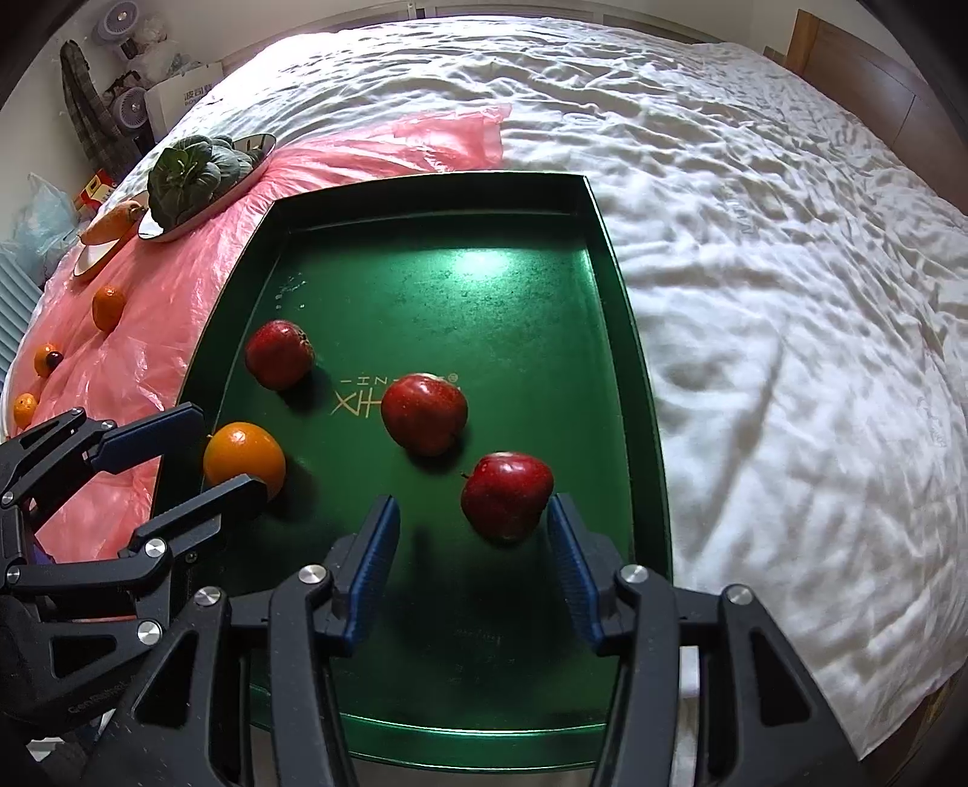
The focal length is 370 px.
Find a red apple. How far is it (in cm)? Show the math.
Position in the image: (425, 411)
Opposite edges: (386, 389), (458, 435)
Size in the image = √((458 - 386)² + (435 - 389)²) = 85 px
Real size ≈ 3.4 cm
Distance = focal length × real size / size in the image = 370 × 3.4 / 85 = 14.8 cm
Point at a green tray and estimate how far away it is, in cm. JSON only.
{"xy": [482, 279], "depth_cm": 20.1}
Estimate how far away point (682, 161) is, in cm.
24.6
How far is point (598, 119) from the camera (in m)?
0.283
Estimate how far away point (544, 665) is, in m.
0.119
